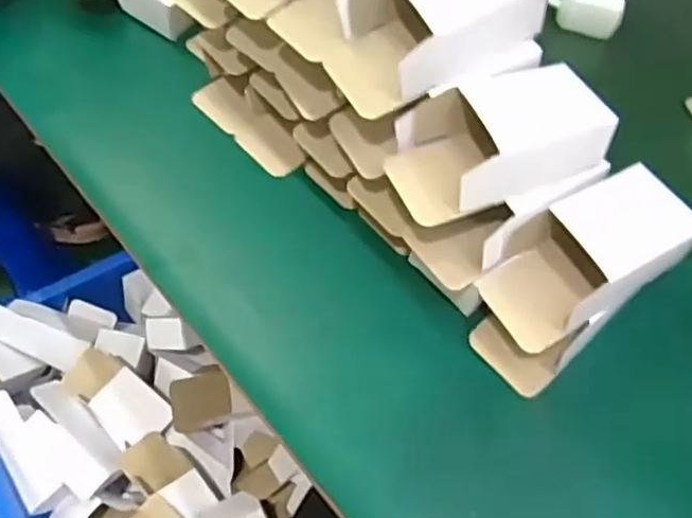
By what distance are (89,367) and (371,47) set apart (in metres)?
0.599

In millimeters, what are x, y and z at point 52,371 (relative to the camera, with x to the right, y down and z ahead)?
(-407, 156, 926)

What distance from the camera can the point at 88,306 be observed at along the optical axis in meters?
0.897

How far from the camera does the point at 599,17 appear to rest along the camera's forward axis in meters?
0.692

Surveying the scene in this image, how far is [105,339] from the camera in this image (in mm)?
882

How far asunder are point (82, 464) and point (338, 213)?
47.1cm

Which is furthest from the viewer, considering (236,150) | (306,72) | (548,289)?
(236,150)

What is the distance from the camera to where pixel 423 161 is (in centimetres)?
46.2

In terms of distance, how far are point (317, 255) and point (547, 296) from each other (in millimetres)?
184

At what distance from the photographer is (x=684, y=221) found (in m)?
0.459

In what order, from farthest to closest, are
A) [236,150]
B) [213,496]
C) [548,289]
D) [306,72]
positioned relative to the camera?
1. [213,496]
2. [236,150]
3. [306,72]
4. [548,289]

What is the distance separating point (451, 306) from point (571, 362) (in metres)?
0.094

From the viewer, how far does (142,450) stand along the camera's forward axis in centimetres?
80.7

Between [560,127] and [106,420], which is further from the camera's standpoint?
[106,420]

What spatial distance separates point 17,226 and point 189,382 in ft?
1.481

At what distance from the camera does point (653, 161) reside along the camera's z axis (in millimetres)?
629

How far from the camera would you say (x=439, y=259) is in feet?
1.568

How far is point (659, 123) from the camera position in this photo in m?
0.642

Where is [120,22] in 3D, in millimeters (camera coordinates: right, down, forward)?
(-223, -233, 662)

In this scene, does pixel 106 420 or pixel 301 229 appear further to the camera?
pixel 106 420

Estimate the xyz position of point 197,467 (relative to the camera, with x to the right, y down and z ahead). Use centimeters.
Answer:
(-18.1, 25.4, 81.3)

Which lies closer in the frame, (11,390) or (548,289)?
(548,289)

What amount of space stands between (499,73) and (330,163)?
0.148m
